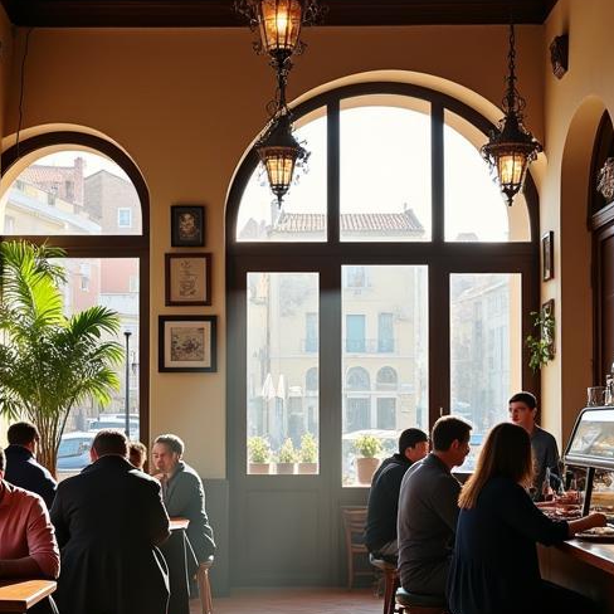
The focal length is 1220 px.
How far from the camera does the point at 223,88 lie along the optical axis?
9.84 m

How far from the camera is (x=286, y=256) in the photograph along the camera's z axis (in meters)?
10.1

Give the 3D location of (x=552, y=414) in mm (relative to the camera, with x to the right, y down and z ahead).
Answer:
(1852, 814, 9222)

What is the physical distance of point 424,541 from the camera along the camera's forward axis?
18.7 ft

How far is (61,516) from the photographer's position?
5.48 meters

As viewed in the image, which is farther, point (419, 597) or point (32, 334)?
point (32, 334)

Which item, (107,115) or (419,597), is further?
(107,115)

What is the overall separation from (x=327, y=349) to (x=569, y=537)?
18.4ft

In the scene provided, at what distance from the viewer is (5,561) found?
188 inches

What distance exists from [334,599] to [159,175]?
3.61m

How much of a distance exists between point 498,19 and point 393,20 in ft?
2.72

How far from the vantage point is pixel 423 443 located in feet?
24.8

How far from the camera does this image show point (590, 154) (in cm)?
912

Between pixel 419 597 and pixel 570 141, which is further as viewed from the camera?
pixel 570 141

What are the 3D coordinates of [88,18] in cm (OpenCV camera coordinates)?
(-172, -227, 976)

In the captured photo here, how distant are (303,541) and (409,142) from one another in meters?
3.41

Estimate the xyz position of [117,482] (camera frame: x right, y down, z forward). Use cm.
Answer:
(-85, 78, 538)

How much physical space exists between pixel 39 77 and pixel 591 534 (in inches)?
255

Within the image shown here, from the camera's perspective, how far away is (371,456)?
10023 mm

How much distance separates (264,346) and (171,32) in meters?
2.62

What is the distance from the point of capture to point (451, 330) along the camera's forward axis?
1018 centimetres
